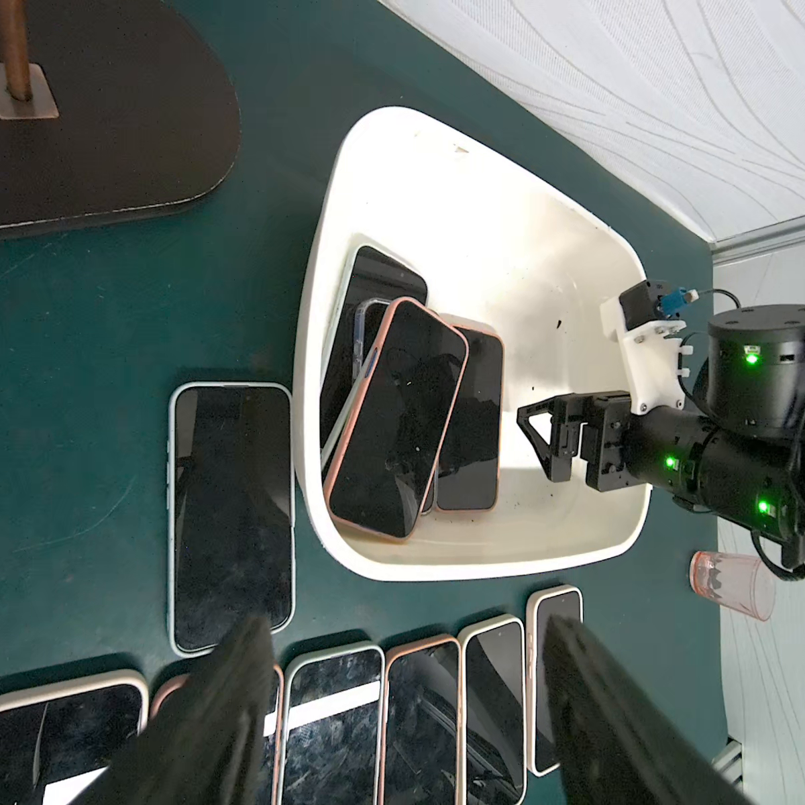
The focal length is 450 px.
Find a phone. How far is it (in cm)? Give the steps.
Position in the image: (231, 563)
Edges: (168, 519), (293, 519)
Apparent span = 293 - 168 = 125 px
Physical span ~ 7.2 cm
Distance = focal length * physical span / apparent span = 450 * 7.2 / 125 = 25.9 cm
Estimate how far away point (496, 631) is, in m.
0.391
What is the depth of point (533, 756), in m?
0.408
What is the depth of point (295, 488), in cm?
29.9
